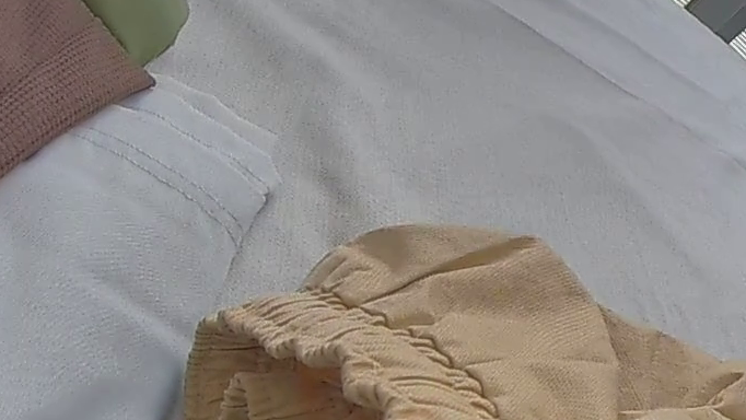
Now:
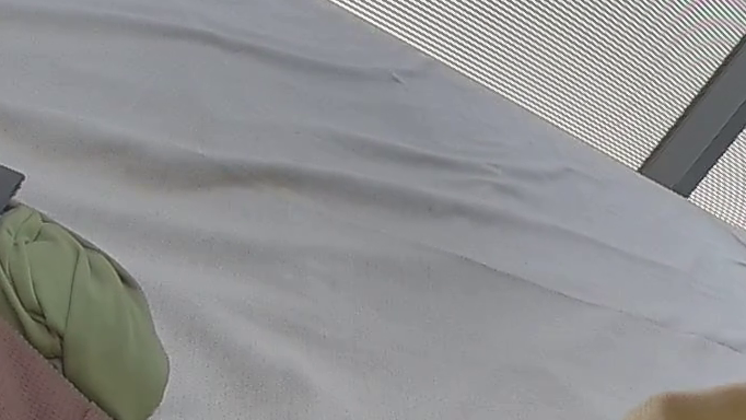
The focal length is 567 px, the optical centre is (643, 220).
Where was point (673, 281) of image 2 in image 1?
[708, 104]
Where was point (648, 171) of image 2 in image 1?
[692, 10]
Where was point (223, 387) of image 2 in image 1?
[242, 57]
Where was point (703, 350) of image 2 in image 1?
[732, 170]
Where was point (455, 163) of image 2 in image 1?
out of view
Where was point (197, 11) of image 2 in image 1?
out of view
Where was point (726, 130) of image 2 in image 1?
out of view
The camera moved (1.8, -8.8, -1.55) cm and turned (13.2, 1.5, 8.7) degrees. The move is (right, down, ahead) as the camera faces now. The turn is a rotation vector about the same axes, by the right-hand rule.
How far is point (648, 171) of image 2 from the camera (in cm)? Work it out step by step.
Match in image 1: (692, 10)
Lens distortion: too large to triangulate
Estimated depth ≈ 162.5 cm
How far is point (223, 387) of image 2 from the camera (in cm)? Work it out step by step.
Match in image 1: (242, 57)
Lens distortion: too large to triangulate
Estimated depth ≈ 26.8 cm
